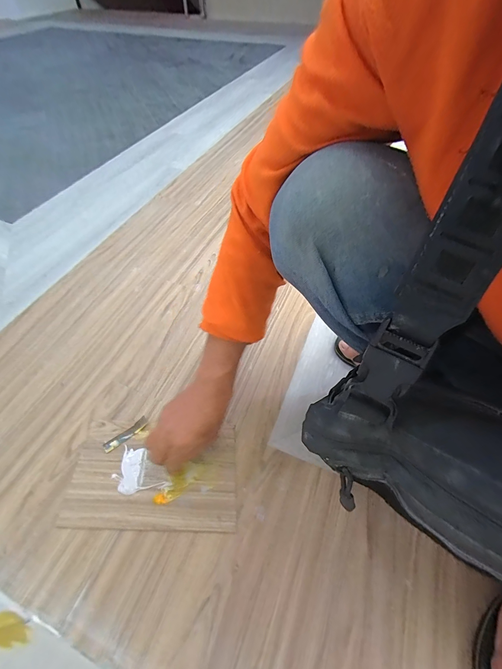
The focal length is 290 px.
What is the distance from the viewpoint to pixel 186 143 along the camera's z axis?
1.169m

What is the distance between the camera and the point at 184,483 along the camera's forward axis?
17.35 inches

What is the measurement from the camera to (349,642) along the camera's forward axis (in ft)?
1.127

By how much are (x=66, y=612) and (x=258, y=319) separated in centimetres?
43.4

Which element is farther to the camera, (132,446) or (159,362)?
(159,362)

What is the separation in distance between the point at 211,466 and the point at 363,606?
258 mm

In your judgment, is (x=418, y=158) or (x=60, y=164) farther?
(x=60, y=164)

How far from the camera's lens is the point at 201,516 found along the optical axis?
1.365 ft

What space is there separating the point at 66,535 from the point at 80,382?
0.803ft

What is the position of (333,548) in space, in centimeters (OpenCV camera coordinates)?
(11.2, 29.0, 39.6)

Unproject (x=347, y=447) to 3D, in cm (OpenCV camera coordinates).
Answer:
(7.0, 8.1, 21.0)

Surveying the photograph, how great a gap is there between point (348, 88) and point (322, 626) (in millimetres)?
535

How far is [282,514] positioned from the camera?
42.0 cm

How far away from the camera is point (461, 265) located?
148 mm

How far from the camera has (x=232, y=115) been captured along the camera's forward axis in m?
1.363

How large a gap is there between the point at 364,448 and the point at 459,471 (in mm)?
57

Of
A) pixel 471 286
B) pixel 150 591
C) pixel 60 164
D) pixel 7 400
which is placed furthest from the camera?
pixel 60 164

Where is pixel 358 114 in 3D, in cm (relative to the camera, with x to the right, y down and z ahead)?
(7.1, -14.6, 19.2)

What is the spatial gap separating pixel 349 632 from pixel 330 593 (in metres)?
0.039

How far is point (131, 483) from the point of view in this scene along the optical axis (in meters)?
0.439

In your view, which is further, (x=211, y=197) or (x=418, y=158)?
(x=211, y=197)

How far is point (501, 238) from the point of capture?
13.7cm

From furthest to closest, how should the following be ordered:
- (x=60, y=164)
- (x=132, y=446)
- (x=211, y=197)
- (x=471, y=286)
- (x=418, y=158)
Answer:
(x=60, y=164) > (x=211, y=197) > (x=132, y=446) > (x=418, y=158) > (x=471, y=286)
